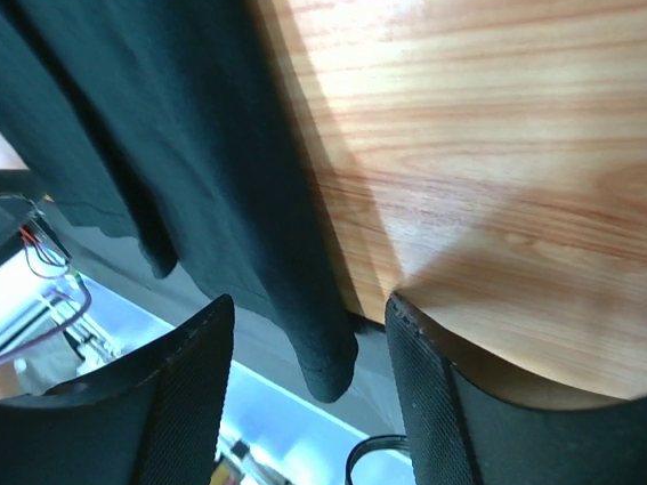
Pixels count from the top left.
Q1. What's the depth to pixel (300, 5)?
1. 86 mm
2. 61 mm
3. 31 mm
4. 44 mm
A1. 1

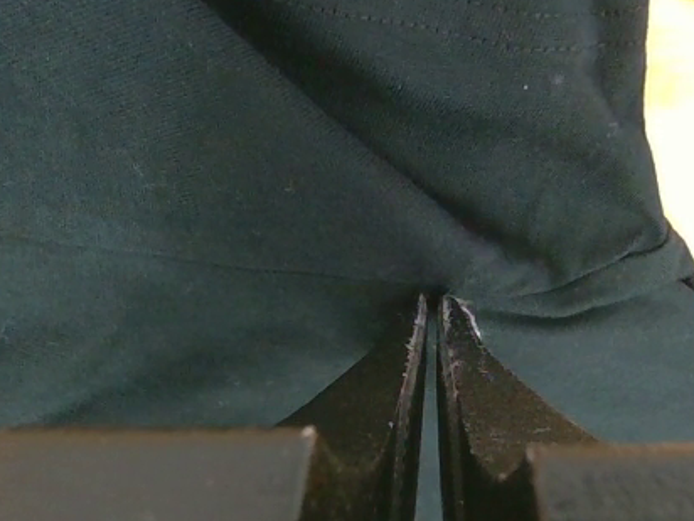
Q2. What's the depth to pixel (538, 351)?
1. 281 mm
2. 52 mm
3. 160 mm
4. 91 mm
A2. 3

